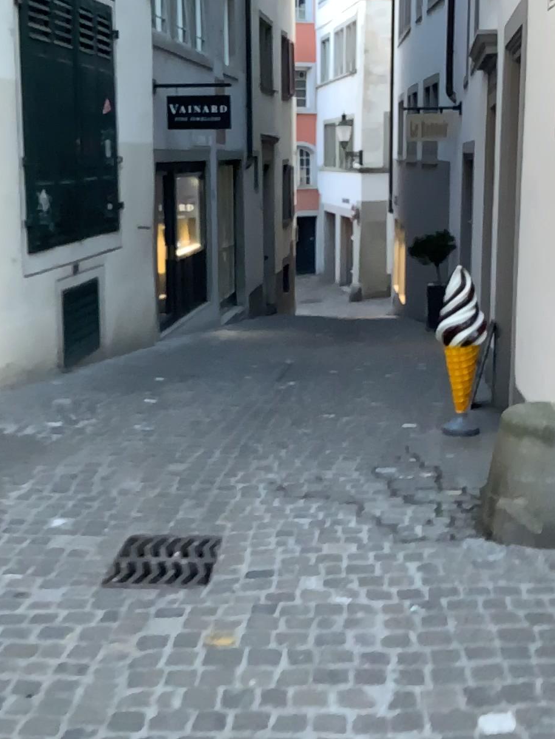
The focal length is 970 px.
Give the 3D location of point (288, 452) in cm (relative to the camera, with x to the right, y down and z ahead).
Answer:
(6, 42, 497)

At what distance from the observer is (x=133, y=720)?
2.51 metres

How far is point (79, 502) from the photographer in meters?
4.26

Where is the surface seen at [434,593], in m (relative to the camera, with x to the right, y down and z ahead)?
(0.50, 0.71, 3.18)

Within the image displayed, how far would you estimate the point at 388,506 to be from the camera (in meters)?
4.09

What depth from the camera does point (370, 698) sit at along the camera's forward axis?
256cm

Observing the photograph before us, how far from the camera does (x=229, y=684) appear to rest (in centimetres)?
268

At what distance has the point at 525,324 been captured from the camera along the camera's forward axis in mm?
4617

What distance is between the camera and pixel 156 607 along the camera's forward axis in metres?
3.21

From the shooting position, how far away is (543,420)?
142 inches

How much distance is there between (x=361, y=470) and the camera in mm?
4630

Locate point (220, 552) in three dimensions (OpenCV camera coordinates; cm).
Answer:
(-21, 68, 369)
